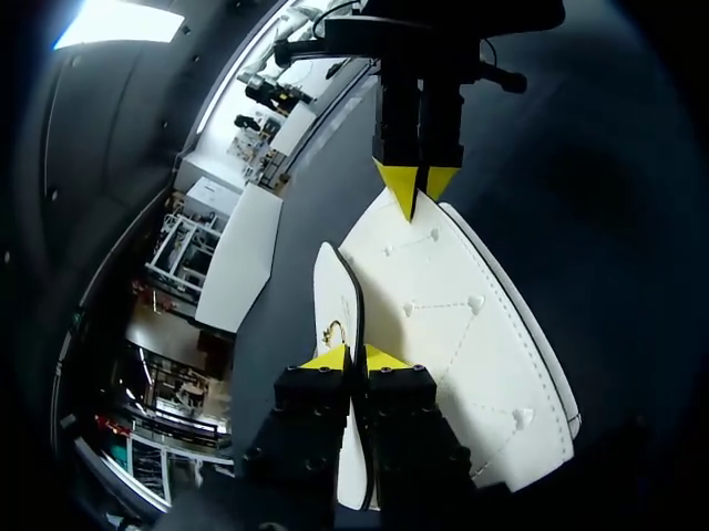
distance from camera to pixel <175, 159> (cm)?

That's 396.9 centimeters.

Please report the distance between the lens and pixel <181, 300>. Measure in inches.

The depth is 94.5 inches.

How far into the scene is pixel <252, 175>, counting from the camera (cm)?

Estimated at 498.6 centimeters.

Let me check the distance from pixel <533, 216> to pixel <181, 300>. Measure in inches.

They're about 130.4 inches apart.

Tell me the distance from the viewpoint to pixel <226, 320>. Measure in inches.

It's roughly 24.5 inches from the lens.

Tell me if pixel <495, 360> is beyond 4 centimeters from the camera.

yes

